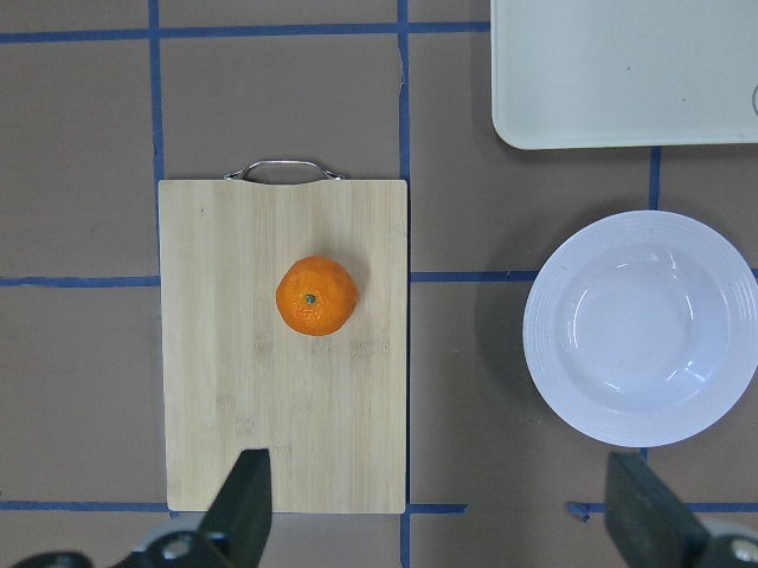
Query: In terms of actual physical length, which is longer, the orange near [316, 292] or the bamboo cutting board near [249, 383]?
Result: the bamboo cutting board
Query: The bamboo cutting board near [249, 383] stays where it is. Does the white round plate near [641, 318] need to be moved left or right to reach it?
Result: left
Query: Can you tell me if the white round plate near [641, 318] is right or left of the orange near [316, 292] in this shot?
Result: right
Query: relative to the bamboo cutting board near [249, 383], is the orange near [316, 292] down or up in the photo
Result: up
